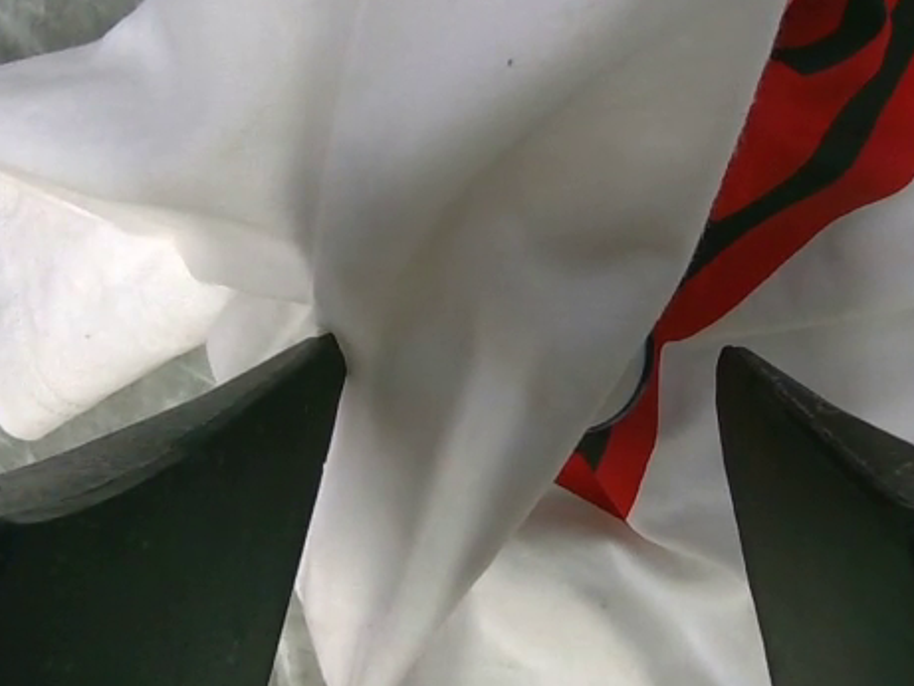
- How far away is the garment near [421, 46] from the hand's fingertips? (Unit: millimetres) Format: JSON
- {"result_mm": 70}
